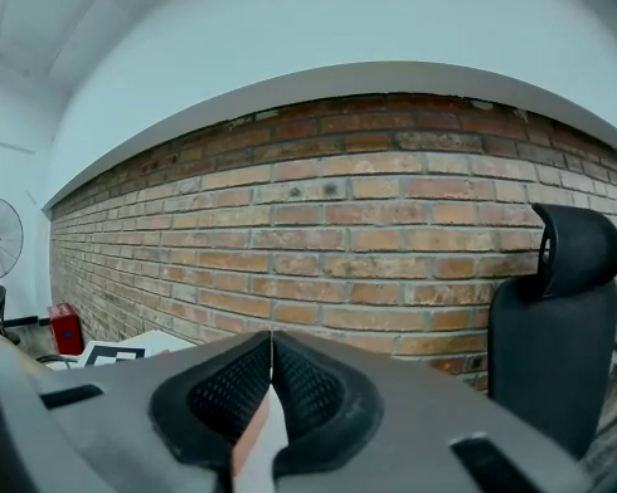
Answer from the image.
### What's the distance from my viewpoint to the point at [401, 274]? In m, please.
Close to 0.402 metres.

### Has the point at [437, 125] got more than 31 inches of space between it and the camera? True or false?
False

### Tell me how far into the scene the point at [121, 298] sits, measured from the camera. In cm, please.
Looks like 58.2 centimetres.

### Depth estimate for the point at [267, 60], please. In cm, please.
I'd estimate 31.0 centimetres.

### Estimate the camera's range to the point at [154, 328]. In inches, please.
Approximately 21.1 inches.

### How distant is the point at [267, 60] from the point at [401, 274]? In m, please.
The distance is about 0.558 metres.

